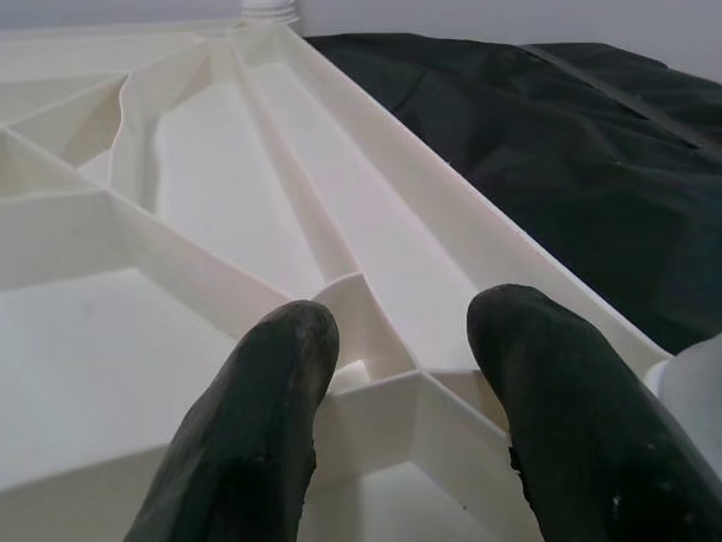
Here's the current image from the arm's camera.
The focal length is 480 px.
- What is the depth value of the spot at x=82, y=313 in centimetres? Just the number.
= 13.7
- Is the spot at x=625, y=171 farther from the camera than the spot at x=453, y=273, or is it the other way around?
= spot at x=625, y=171
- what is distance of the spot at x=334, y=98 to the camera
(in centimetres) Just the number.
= 26.8
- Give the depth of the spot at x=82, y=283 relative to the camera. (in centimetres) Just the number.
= 15.3
